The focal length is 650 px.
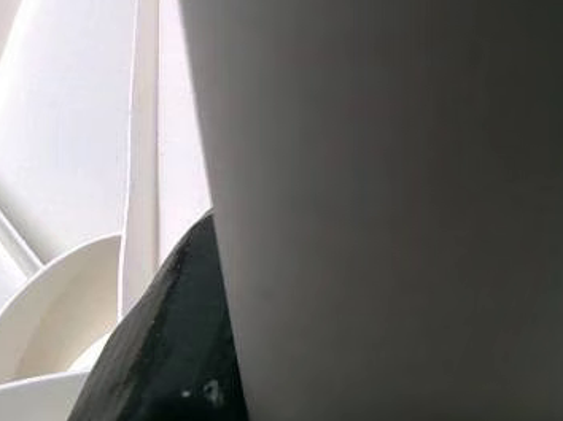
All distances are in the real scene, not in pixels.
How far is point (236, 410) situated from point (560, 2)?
0.148 feet

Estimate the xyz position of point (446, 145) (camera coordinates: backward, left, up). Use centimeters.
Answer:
(-4.5, -1.2, 0.5)

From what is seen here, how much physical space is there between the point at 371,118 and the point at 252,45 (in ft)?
0.036

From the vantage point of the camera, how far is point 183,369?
2.40 inches

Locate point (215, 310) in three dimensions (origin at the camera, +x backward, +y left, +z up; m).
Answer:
(-0.066, 0.006, -0.010)

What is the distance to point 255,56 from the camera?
1.93 inches

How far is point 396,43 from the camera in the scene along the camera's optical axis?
0.042 metres

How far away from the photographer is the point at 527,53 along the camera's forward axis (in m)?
0.040

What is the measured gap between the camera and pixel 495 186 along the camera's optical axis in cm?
4.6

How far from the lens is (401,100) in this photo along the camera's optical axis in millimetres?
44

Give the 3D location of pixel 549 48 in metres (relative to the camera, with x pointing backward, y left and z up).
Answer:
(-0.040, -0.018, 0.011)

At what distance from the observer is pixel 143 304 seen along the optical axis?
71mm

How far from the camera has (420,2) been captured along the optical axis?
0.040 m

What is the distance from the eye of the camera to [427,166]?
46 millimetres
